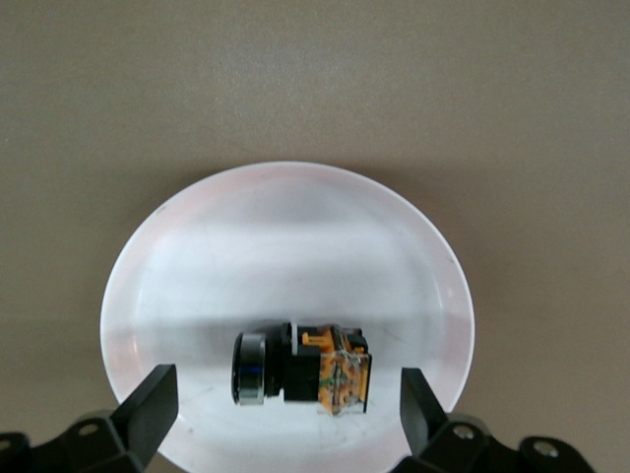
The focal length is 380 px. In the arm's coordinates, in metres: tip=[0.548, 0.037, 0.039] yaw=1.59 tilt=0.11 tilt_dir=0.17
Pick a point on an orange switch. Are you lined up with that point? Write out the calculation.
Orange switch: pixel (300, 370)
Going straight down, the gripper lands at: (293, 357)
Error right in the image ≈ 0.003 m
Error up in the image ≈ -0.007 m
Image right, in the arm's axes = (cos(yaw), sin(yaw)) = (cos(1.59), sin(1.59)) = (-0.019, 1.000)
Image up, in the arm's axes = (-sin(yaw), cos(yaw)) = (-1.000, -0.019)
Move = error right × image right + error up × image up = 0.003 × (-0.019, 1.000) + (-0.007) × (-1.000, -0.019) = (0.007, 0.003) m
New position = tip + move = (0.548, 0.037) + (0.007, 0.003) = (0.555, 0.040) m
Distance to move = √(0.007² + 0.003²) = 0.008 m
Lined up (within 0.02 m)? 0.008 < 0.02, so yes
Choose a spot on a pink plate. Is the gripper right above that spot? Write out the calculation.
Pink plate: pixel (285, 236)
Going straight down, the gripper lands at: (293, 357)
Error right in the image ≈ -0.004 m
Error up in the image ≈ 0.053 m
Image right, in the arm's axes = (cos(yaw), sin(yaw)) = (cos(1.59), sin(1.59)) = (-0.019, 1.000)
Image up, in the arm's axes = (-sin(yaw), cos(yaw)) = (-1.000, -0.019)
Move = error right × image right + error up × image up = -0.004 × (-0.019, 1.000) + 0.053 × (-1.000, -0.019) = (-0.053, -0.005) m
New position = tip + move = (0.548, 0.037) + (-0.053, -0.005) = (0.495, 0.032) m
Distance to move = √((-0.053)² + (-0.005)²) = 0.053 m
Lined up (within 0.02 m)? 0.053 ≥ 0.02, so no
